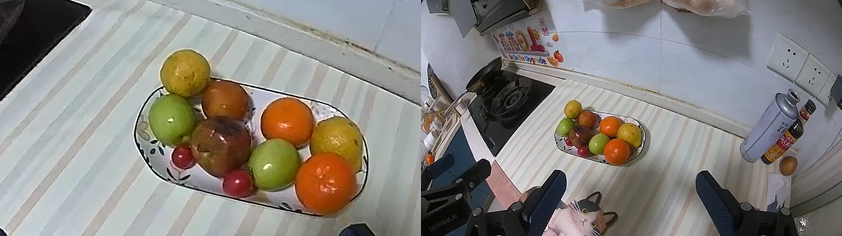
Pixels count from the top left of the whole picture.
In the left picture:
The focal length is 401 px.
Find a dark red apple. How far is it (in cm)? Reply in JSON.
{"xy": [221, 146], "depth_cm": 40.5}
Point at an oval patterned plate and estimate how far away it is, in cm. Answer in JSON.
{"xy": [302, 208], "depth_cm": 39.9}
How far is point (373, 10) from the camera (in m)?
0.468
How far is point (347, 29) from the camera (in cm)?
51.4
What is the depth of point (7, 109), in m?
0.526
